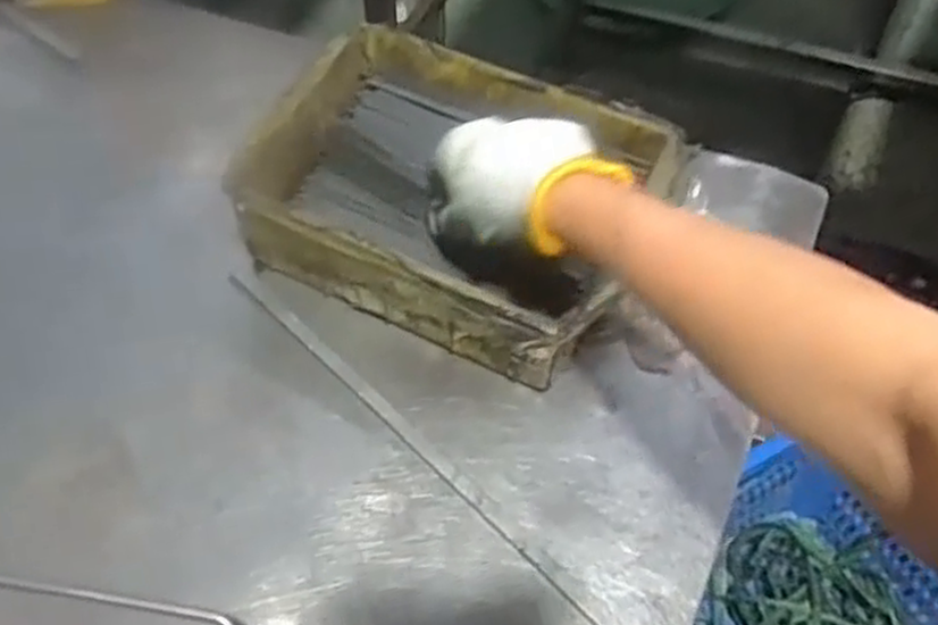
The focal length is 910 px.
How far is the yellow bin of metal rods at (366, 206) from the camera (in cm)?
58.4
